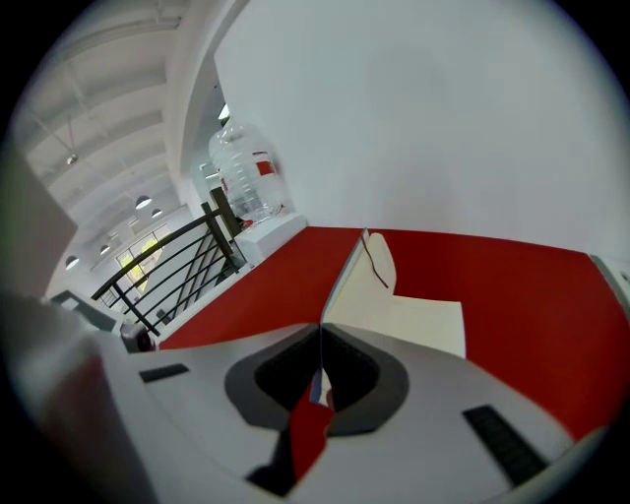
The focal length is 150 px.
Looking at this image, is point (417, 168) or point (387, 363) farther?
point (417, 168)

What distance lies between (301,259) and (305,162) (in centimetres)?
39.7

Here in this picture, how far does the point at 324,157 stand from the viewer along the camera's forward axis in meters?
0.499

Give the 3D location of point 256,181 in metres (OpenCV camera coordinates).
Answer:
(-0.260, -0.293, 0.569)

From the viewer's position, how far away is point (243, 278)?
0.507 meters

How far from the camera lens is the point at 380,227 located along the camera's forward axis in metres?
0.521

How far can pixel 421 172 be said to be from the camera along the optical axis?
1.125 ft

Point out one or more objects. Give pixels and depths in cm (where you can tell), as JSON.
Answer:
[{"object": "cream page", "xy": [417, 320], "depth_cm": 20.6}, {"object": "dark ribbon", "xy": [373, 267]}, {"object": "cover", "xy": [340, 280]}]

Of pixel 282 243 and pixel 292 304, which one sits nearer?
pixel 292 304

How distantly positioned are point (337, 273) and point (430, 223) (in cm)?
33.6

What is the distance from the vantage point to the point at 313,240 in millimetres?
600

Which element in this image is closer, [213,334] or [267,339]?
[267,339]

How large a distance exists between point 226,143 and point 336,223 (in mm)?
579

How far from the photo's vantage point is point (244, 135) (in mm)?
493

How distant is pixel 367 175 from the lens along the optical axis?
449mm

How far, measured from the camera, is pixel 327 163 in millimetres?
511

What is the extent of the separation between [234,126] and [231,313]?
717 millimetres

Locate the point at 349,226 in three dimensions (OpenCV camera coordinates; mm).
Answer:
(132, -100, 605)
